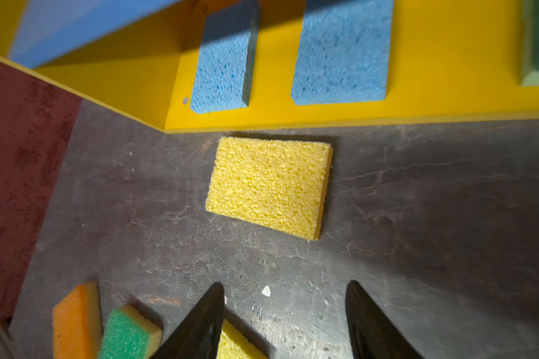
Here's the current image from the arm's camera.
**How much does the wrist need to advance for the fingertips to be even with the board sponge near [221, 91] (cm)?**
about 17.4 centimeters

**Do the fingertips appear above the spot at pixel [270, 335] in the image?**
yes

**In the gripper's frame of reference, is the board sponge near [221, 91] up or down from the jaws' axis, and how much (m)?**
up 0.065 meters

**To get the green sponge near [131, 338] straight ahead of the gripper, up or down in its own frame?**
down

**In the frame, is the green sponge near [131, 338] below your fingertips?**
yes

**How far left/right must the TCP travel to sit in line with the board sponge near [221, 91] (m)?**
left 0.061 meters

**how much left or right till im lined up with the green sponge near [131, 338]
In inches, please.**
left 6.1 inches

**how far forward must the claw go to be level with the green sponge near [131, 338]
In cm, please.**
about 6.0 centimeters

